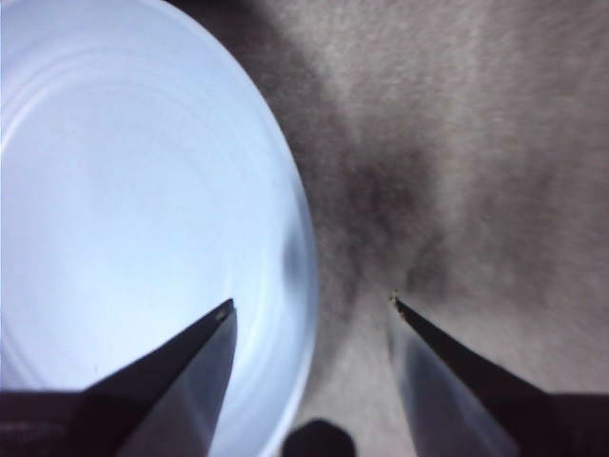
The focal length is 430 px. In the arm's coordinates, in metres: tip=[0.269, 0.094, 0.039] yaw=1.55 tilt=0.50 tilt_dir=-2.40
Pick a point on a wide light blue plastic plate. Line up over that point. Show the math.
Wide light blue plastic plate: at (123, 189)
Going straight down, the gripper lands at: (343, 310)
Gap right in the image: about -0.088 m
Gap up in the image: about 0.043 m
Image right, in the arm's axes = (cos(yaw), sin(yaw)) = (cos(1.55), sin(1.55)) = (0.021, 1.000)
Image up, in the arm's axes = (-sin(yaw), cos(yaw)) = (-1.000, 0.021)
Move = gap right * image right + gap up * image up = -0.088 * (0.021, 1.000) + 0.043 * (-1.000, 0.021) = (-0.045, -0.087) m
Target = tip + move = (0.269, 0.094) + (-0.045, -0.087) = (0.224, 0.007) m
Length of the move = sqrt((-0.045)^2 + (-0.087)^2) = 0.098 m
Lined up already (within 0.02 m)? 0.098 >= 0.02, so no
